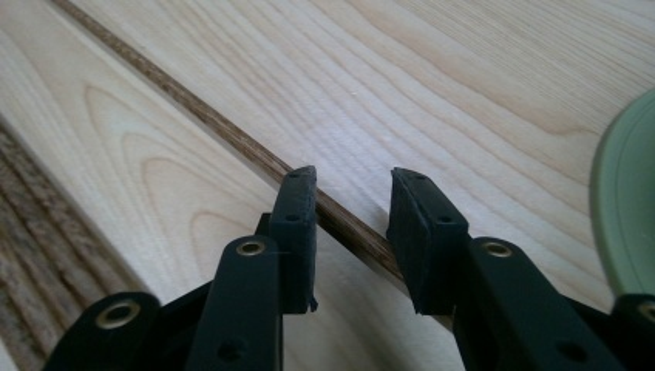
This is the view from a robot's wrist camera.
Behind the point at (68, 224), at a greater camera distance, sits the stick at (193, 99), by three centimetres.
The distance from the point at (635, 40) to the stick at (193, 99) is twenty centimetres.
From the lens, the point at (566, 96) is about fourteen centimetres away.
Of the point at (162, 169) and the point at (481, 268), the camera is closer to the point at (481, 268).
The distance between the lens and the point at (357, 70) is fourteen centimetres.
The estimated depth of the point at (465, 183) from the camera is twelve centimetres.
The point at (635, 40) sits fifteen centimetres from the camera.
